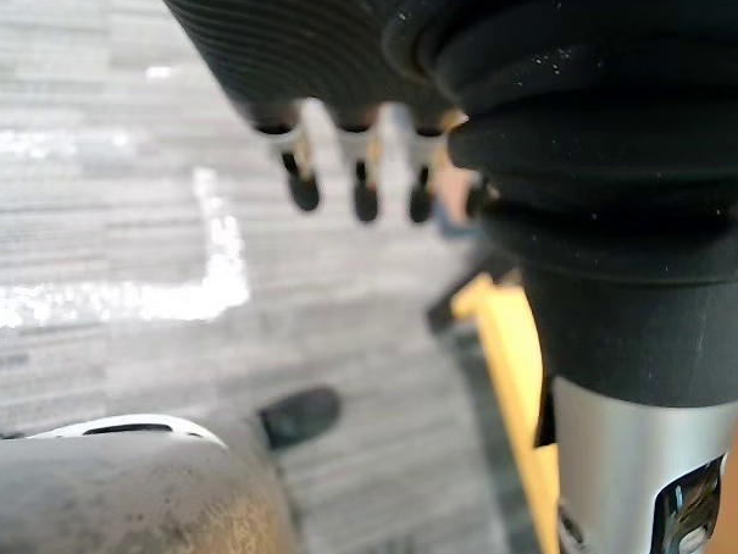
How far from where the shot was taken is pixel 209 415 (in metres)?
0.47

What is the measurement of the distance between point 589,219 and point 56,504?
0.467ft

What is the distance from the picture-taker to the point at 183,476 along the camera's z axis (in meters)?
0.14

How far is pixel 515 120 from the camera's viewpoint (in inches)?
2.87

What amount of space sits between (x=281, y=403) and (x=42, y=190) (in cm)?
45.1

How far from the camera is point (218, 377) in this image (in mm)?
496

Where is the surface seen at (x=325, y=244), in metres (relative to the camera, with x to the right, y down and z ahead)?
(-0.073, -0.053, 0.621)

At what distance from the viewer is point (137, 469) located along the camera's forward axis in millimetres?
124

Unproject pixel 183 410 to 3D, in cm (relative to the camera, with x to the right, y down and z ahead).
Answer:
(-23.6, 17.1, 47.0)

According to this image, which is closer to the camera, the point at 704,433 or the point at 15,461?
the point at 704,433

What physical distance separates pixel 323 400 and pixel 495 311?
0.27 meters

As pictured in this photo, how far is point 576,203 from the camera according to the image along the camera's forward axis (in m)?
0.07

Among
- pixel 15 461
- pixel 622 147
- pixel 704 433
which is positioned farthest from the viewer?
pixel 15 461

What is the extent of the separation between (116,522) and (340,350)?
46.3 centimetres

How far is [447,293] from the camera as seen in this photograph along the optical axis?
0.64m

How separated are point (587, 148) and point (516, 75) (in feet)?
0.07

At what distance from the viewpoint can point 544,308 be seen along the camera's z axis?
0.09 meters

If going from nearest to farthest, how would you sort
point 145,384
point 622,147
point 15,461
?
point 622,147 < point 15,461 < point 145,384

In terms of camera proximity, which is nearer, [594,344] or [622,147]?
[622,147]

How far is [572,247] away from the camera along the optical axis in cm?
7.5

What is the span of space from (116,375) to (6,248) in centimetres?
22.5

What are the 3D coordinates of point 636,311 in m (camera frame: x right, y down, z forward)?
(0.057, 0.008, 0.078)

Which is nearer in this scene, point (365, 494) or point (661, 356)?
point (661, 356)
